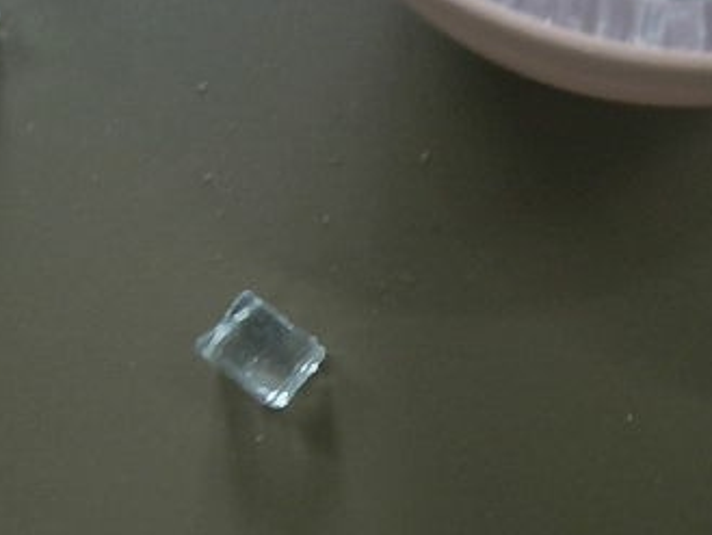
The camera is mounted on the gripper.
sensor-to-pixel (481, 397) distance: 10 inches
pixel (377, 167) distance from lens: 11 inches
pixel (364, 419) camera depth: 10 inches
